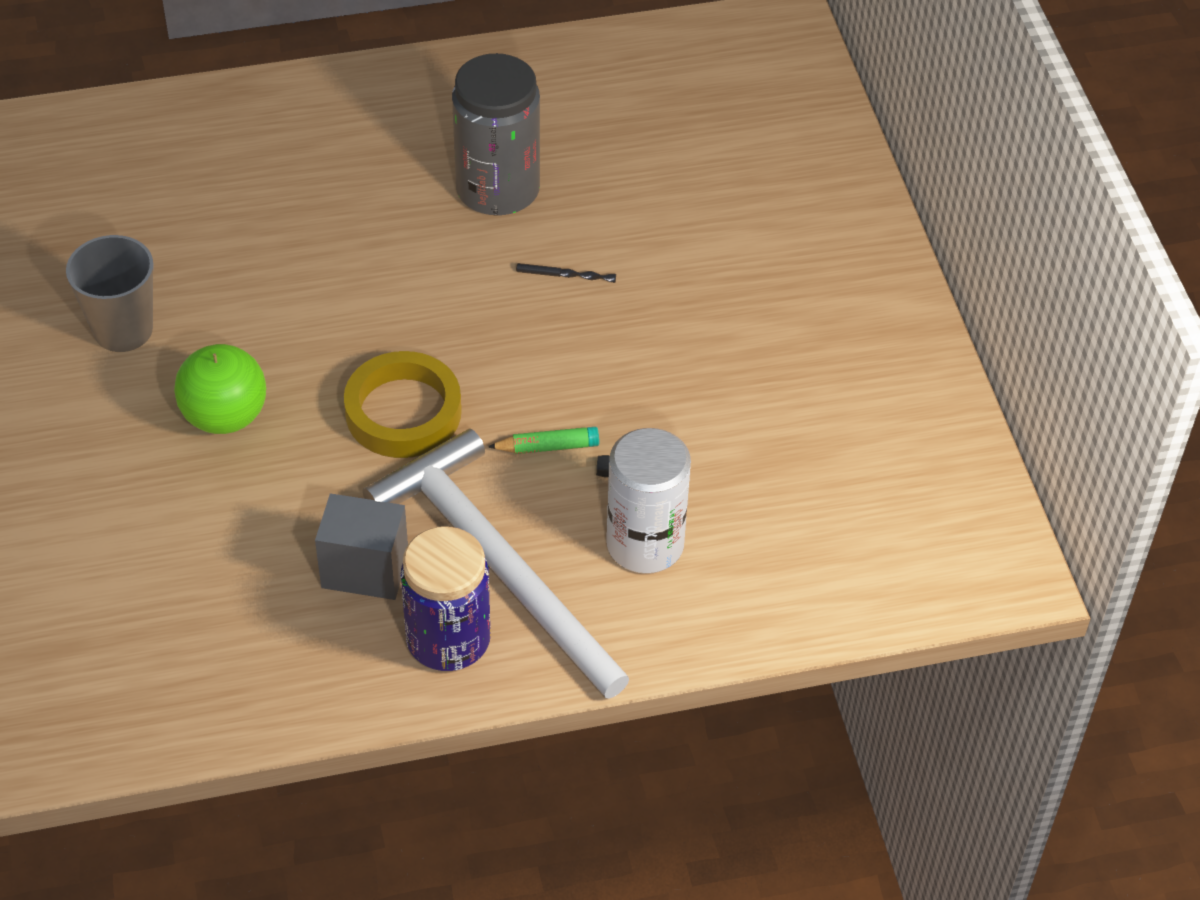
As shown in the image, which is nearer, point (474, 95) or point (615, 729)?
point (474, 95)

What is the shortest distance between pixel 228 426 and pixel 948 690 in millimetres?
836

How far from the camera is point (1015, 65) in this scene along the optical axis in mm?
1922

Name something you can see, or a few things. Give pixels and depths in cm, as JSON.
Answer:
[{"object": "can", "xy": [647, 500], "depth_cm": 187.9}, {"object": "block", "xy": [361, 546], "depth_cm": 189.2}]

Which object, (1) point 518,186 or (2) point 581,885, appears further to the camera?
(2) point 581,885

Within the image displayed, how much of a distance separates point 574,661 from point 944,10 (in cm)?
67.6

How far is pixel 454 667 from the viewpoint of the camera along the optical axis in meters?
1.891

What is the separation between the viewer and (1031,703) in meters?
2.154

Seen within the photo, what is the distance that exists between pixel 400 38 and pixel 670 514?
1.913 meters

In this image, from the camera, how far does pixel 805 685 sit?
1928 mm

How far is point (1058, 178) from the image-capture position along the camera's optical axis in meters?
1.869

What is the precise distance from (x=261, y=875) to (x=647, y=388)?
38.07 inches

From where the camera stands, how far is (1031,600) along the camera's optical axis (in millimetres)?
1955

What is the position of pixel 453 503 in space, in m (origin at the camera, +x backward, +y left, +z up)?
(-1.975, 0.124, -0.045)

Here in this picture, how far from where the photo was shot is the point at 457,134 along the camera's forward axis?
7.071 ft

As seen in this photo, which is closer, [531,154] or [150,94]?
[531,154]

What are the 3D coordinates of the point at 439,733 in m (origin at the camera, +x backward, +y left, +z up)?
(-1.864, 0.128, -0.227)

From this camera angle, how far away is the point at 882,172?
2.263 meters
